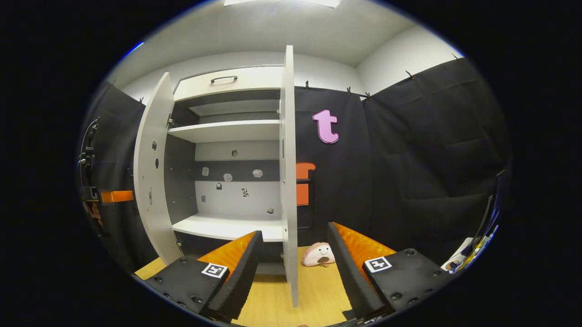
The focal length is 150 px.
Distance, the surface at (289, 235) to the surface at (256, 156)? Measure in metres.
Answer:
0.588 metres
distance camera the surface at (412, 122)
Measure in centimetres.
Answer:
66.7 centimetres
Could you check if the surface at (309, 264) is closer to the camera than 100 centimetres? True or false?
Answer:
True
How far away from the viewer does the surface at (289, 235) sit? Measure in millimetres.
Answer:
189 millimetres
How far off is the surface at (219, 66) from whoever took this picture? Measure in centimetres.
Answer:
126.0 centimetres
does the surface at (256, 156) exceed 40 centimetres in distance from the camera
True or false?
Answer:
True
